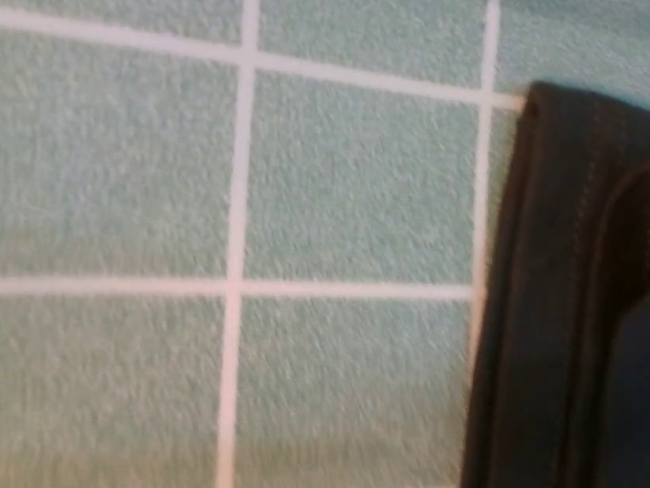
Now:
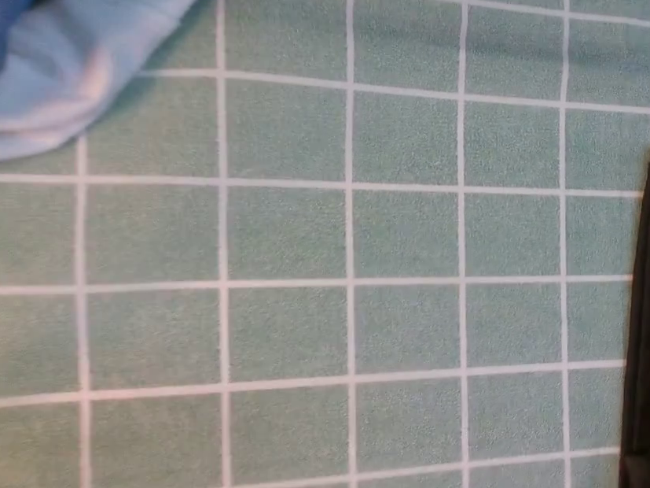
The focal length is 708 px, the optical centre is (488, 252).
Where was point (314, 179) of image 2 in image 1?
[145, 277]
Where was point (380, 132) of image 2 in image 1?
[311, 173]
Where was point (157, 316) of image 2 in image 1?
out of view
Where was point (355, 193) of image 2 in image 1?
[245, 308]
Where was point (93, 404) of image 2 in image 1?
out of view
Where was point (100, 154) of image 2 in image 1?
out of view
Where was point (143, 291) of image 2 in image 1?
out of view
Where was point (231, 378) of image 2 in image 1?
out of view
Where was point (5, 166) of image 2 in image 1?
out of view
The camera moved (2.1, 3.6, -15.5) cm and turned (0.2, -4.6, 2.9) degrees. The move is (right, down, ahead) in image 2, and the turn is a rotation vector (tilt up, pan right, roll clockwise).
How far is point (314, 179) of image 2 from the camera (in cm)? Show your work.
Match in image 1: (145, 277)
Lens distortion: small
Corrected for the turn = (145, 277) rotated by (-0.2, 4.6, -2.9) degrees = (214, 294)
Disparity in y = 294 − 179 = 115 px
Pixels from centre = 294 − 252 = 42 px
Depth = (focal length × move down − pixels from centre × move ahead) / disparity = (708 × 3.6 − 42 × (-15.5)) / 115 = (2548.8 − (-651)) / 115 = 3199.8 / 115 = 27.8 cm
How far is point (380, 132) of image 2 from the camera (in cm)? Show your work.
Match in image 1: (311, 173)
Lens distortion: small
Corrected for the turn = (311, 173) rotated by (-0.2, 4.6, -2.9) degrees = (367, 184)
Disparity in y = 184 − 132 = 52 px
Pixels from centre = 184 − 252 = -68 px
Depth = (focal length × move down − pixels from centre × move ahead) / disparity = (708 × 3.6 − (-68) × (-15.5)) / 52 = (2548.8 − 1054) / 52 = 1494.8 / 52 = 28.7 cm
